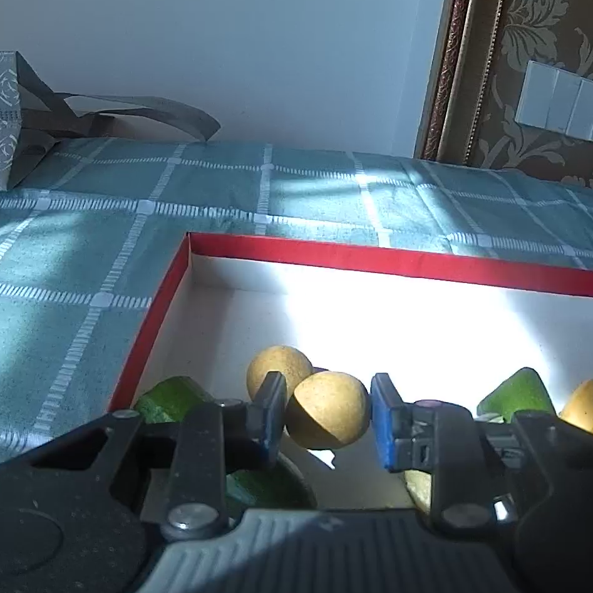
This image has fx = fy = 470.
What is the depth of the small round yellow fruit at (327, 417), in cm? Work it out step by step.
True size ≈ 2.7 cm
Edges: (327, 371), (327, 449)
Size in pixels = 449 − 371 = 78 px
Depth = focal length × true size / size in pixels = 470 × 2.7 / 78 = 16.3 cm
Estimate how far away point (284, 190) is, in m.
0.393
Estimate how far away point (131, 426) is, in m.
0.086
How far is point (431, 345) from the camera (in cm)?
24.7
